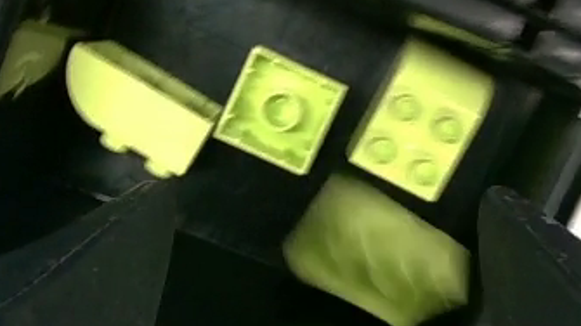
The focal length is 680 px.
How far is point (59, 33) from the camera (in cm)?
19.0
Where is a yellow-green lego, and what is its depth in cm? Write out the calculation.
Position in the image: (411, 141)
Edges: (390, 181), (456, 59)
Apparent size = √((456 − 390)² + (181 − 59)²) = 139 px
Actual size ≈ 4.6 cm
Depth = focal length × actual size / apparent size = 680 × 4.6 / 139 = 22.5 cm
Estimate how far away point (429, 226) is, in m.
0.23
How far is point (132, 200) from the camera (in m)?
0.13
